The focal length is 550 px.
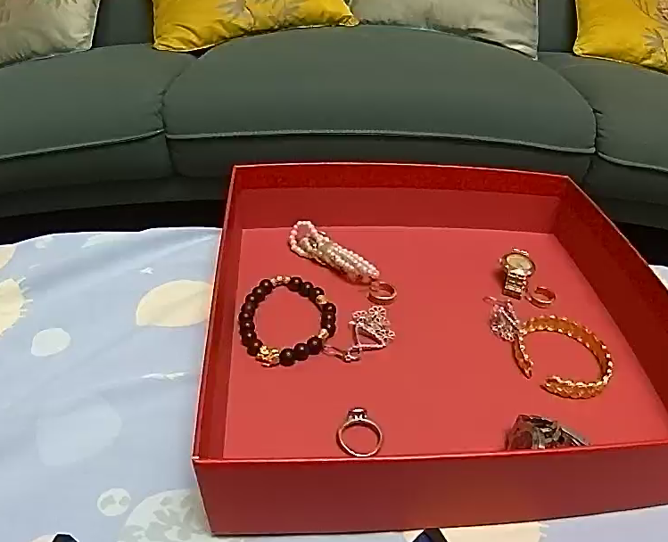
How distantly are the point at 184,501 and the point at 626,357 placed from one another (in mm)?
255

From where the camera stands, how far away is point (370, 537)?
19.5cm

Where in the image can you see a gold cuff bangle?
(573, 357)

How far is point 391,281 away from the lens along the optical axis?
33.9cm

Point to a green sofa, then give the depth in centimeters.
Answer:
[337,99], 83.8 centimeters

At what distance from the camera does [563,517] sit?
0.20 meters

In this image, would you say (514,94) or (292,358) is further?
(514,94)

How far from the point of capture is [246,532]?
191 millimetres

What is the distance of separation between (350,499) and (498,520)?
66 millimetres

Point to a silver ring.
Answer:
(359, 433)

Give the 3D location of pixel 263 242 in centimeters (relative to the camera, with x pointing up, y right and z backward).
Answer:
(1.9, -4.6, -36.8)

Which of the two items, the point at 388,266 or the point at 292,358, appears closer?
the point at 292,358

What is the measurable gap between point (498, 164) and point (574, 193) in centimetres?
51.9

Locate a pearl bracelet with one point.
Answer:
[333,250]

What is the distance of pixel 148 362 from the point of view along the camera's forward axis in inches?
10.78

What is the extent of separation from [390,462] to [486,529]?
6.7cm

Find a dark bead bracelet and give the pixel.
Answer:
(281, 332)

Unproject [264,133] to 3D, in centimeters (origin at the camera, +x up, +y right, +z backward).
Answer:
(21.6, -10.1, -83.7)

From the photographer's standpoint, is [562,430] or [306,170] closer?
[562,430]

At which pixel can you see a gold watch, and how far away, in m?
(517, 273), 0.333 m

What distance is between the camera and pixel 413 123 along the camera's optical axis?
0.83 m

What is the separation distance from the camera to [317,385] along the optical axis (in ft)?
0.86

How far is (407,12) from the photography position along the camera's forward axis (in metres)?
1.13
